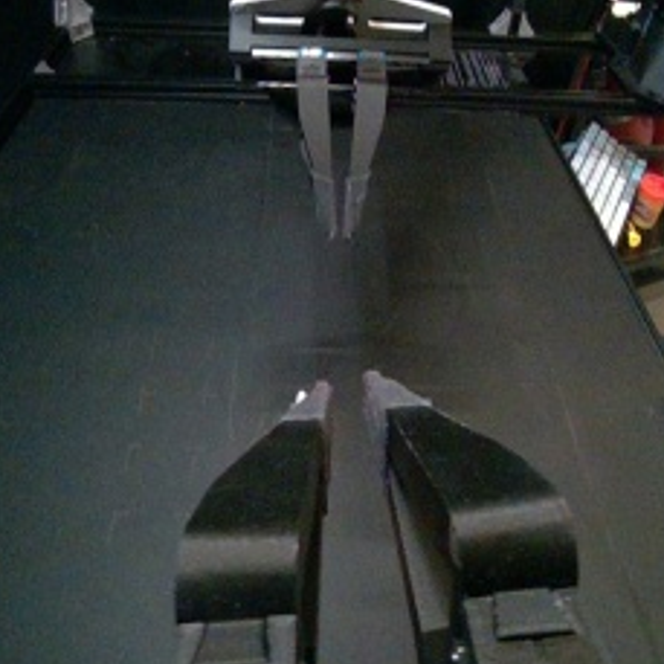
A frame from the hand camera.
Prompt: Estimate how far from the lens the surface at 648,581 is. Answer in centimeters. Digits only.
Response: 31

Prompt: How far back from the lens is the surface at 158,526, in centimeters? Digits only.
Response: 31

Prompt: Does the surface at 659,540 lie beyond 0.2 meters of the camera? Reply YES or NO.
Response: YES

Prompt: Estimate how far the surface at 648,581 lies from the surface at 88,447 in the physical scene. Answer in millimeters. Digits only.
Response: 407

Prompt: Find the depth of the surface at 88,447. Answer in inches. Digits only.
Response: 13

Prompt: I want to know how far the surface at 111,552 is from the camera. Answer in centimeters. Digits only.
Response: 30

